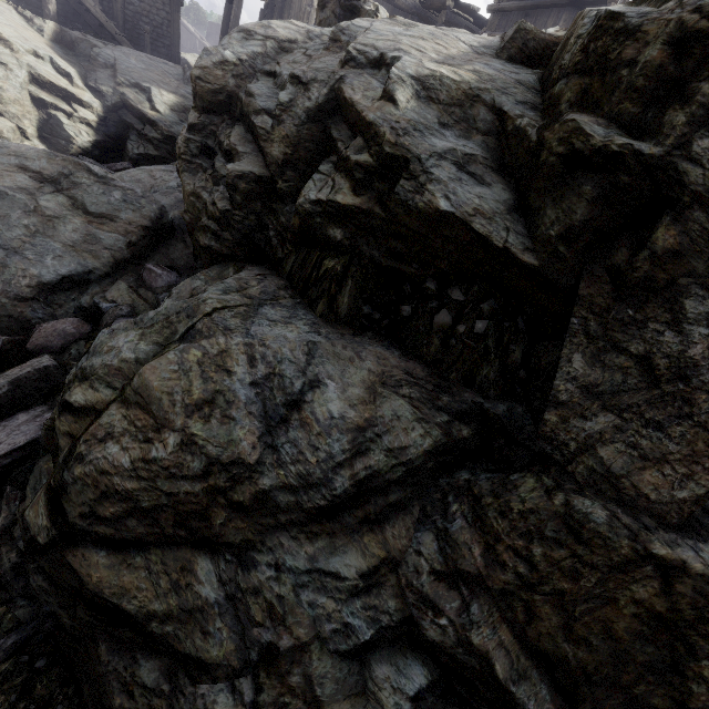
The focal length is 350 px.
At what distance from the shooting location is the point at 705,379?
239cm

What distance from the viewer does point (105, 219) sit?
21.4 feet

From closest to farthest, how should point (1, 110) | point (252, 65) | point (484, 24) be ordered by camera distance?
point (252, 65) < point (1, 110) < point (484, 24)

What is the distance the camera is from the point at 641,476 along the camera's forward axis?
94.7 inches

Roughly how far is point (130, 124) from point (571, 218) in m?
17.2

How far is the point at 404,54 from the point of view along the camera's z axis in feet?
12.5

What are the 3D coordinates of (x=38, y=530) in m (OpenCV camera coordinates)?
(-2.39, 1.33, 2.68)

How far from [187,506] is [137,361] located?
135cm

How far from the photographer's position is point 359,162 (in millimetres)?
3486

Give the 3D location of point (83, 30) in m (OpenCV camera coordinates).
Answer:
(-11.87, -14.20, 15.54)

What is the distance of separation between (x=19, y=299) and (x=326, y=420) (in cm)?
605

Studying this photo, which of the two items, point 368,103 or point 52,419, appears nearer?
point 52,419

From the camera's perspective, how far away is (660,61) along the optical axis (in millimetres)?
2256

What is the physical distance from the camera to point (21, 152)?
6.29 meters

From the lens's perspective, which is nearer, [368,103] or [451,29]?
[368,103]

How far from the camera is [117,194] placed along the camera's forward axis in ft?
21.7

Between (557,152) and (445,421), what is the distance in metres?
2.28

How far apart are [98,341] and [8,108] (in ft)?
44.7

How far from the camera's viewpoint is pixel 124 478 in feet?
8.21

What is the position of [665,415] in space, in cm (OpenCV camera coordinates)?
(217, 43, 247)

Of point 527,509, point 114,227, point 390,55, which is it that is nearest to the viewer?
point 527,509

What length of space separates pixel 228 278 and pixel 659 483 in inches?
171
